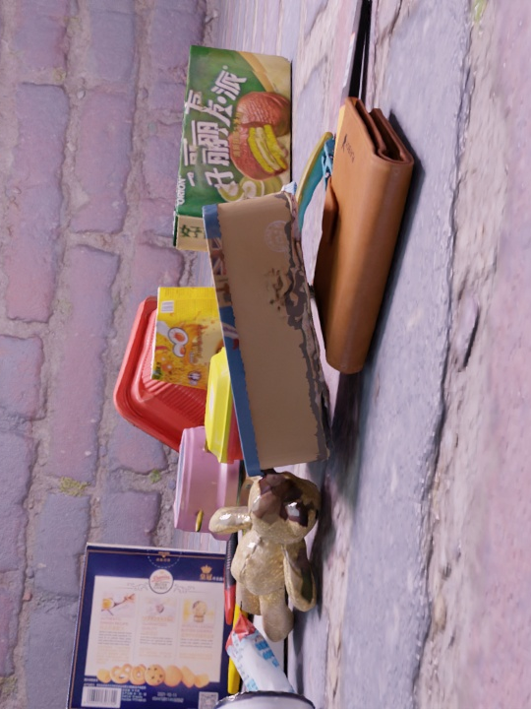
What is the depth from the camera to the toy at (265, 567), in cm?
64.5
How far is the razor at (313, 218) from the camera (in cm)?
71.6
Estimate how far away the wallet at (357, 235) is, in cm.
53.2
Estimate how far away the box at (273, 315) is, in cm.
57.1
